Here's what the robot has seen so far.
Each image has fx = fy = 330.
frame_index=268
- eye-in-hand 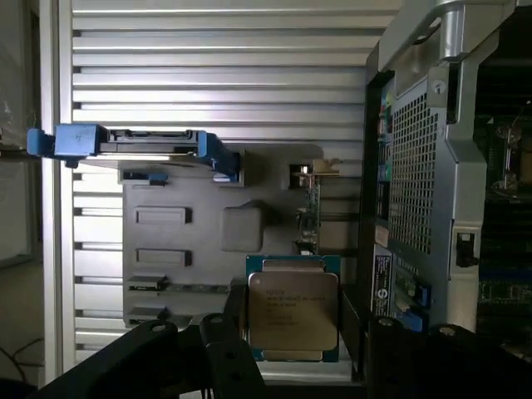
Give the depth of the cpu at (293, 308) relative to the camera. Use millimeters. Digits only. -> 136
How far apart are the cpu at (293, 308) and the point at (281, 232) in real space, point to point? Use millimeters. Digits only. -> 216
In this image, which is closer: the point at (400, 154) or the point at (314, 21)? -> point at (400, 154)
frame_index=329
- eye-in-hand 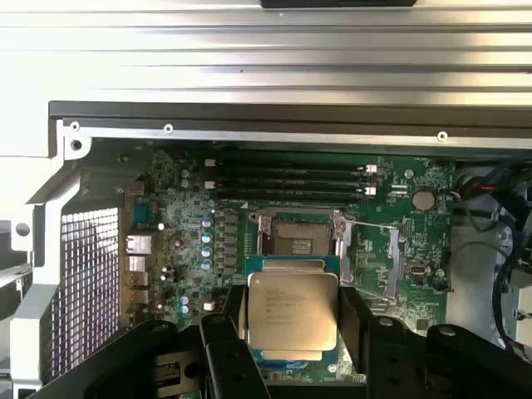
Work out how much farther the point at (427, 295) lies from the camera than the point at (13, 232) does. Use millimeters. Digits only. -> 126
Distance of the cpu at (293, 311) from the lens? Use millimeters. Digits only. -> 139
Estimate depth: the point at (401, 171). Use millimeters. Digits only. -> 314
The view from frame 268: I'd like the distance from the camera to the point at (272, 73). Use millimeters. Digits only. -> 353
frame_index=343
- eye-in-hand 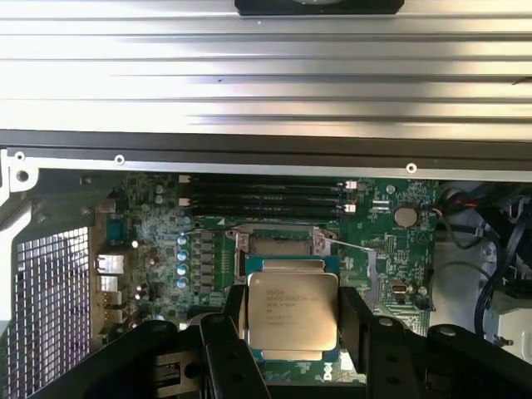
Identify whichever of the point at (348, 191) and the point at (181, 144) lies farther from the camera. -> point at (348, 191)
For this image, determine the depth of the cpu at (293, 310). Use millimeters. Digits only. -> 139
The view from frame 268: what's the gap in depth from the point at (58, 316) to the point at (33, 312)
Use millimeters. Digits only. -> 880
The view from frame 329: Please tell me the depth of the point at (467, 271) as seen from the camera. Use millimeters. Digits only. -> 319
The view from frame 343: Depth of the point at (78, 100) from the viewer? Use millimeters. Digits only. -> 326
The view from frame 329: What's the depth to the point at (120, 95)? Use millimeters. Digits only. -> 171
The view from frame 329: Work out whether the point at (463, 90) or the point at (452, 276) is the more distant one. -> point at (452, 276)
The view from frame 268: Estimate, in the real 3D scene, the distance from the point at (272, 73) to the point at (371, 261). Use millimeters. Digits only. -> 226
